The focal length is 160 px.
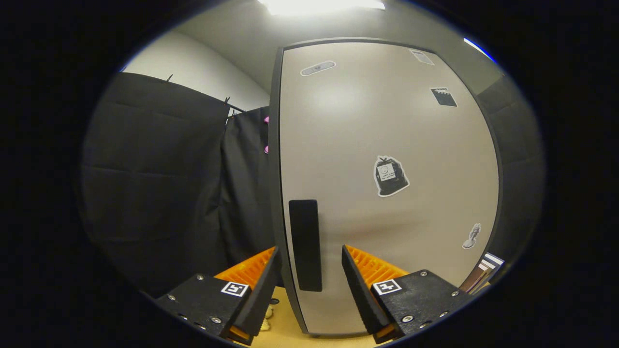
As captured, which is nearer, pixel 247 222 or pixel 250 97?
pixel 247 222

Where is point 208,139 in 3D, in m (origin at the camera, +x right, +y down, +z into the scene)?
(-0.812, -0.357, 0.989)

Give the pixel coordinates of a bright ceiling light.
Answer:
(321,5)

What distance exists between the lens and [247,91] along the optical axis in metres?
1.770

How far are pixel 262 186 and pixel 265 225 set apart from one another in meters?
0.295

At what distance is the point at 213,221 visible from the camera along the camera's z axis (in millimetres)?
880

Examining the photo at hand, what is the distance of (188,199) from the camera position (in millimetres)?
774

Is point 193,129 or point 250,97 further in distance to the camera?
point 250,97

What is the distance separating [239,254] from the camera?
2.894 ft

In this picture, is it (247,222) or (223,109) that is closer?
(247,222)

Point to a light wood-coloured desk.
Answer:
(290, 333)

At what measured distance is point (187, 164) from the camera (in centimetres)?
80.8

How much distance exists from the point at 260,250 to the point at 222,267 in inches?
13.66

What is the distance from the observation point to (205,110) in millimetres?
950

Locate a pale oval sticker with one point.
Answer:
[318, 67]

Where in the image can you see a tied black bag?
[390, 176]

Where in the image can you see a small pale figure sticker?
[472,237]

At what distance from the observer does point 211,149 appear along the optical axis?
1.009 m

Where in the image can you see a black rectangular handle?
[305,245]

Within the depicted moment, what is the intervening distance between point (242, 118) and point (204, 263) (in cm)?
135.7

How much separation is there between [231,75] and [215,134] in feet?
4.003

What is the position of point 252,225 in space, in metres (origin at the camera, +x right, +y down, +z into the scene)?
(-0.397, 0.335, 0.933)

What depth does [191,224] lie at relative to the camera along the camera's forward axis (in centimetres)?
74.7
